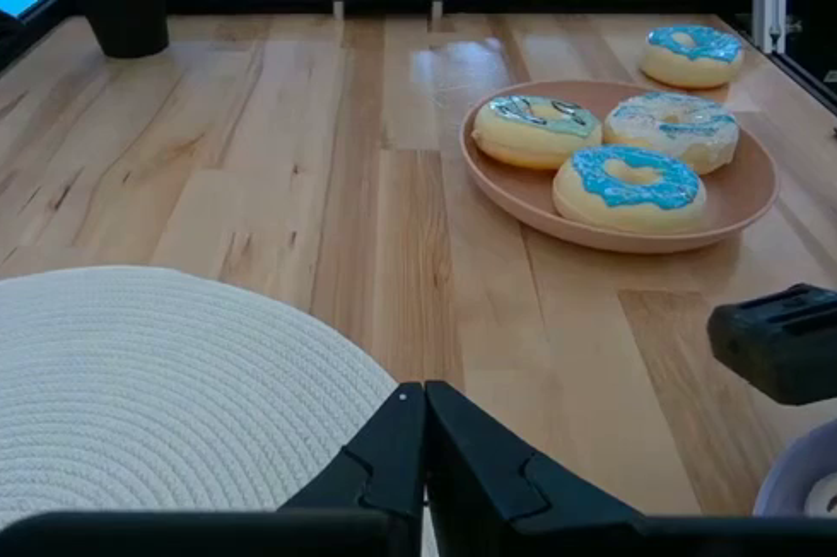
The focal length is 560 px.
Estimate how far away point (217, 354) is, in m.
0.266
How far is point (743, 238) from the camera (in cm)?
32.9
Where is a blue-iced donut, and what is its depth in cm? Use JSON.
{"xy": [629, 188], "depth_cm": 29.8}
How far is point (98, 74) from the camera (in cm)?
50.7
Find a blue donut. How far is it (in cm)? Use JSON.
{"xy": [670, 193], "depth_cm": 29.5}
